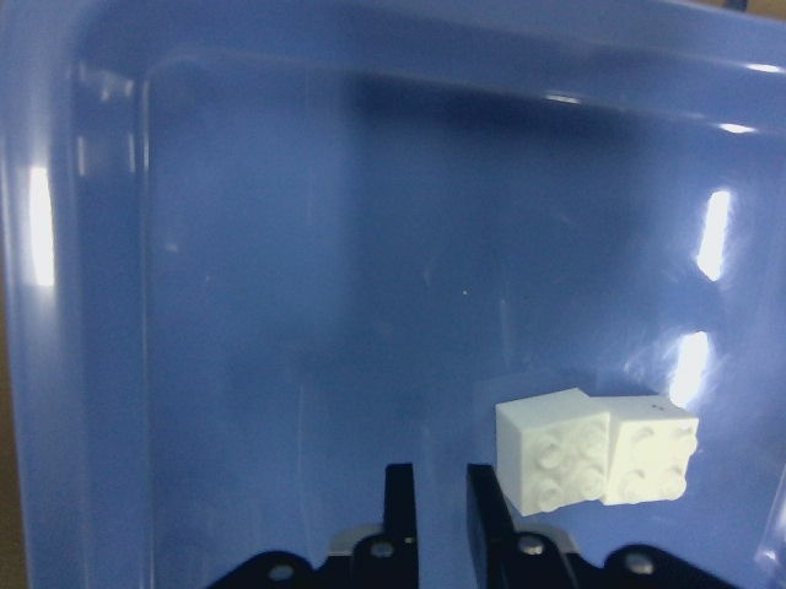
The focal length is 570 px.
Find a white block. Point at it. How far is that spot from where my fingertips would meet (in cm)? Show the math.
Where the fingertips would meet: pixel (440, 500), depth ≈ 16.0 cm
White block: pixel (553, 436), depth ≈ 17.9 cm
Forward = object depth - fingertip depth = 17.9 - 16.0 = 1.9 cm
Right of the fingertips ≈ 3.7 cm
Down from the fingertips ≈ -1.4 cm
Total distance = √(forward² + right² + down²) = √(1.9² + 3.7² + (-1.4)²) = 4.4 cm
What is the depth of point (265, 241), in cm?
15.9
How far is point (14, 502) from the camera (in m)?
0.160
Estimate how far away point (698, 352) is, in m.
0.214
